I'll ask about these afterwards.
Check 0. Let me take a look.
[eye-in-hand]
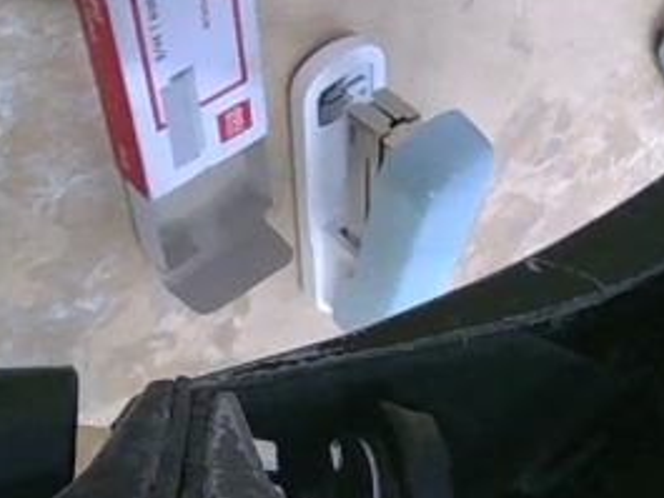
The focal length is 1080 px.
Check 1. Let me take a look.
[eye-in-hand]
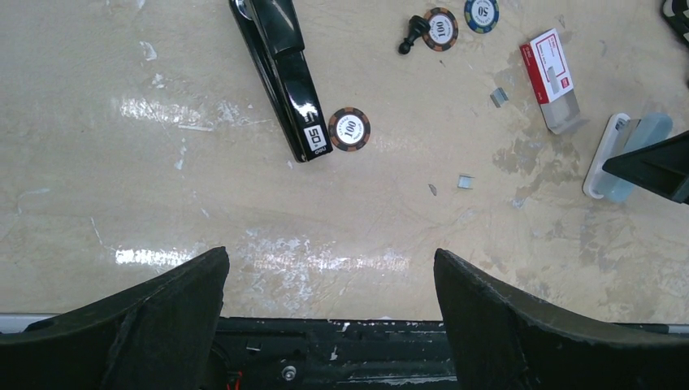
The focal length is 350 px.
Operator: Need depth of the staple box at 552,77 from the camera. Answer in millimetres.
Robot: That's 366 millimeters.
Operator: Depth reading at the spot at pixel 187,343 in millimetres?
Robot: Maybe 107 millimeters.
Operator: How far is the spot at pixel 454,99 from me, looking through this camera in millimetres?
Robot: Around 350 millimeters.
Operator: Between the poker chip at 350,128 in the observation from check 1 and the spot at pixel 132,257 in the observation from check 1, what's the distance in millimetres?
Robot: That's roughly 211 millimeters.
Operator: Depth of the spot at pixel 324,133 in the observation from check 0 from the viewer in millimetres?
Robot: 306 millimeters from the camera.
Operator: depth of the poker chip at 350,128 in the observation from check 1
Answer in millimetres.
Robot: Somewhere near 318 millimeters.
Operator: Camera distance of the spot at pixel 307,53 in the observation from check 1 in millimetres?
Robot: Depth: 301 millimeters.
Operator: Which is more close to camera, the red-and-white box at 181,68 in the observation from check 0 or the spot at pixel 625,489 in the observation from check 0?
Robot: The spot at pixel 625,489 in the observation from check 0 is the nearer one.
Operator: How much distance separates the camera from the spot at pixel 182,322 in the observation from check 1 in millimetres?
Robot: About 105 millimeters from the camera.
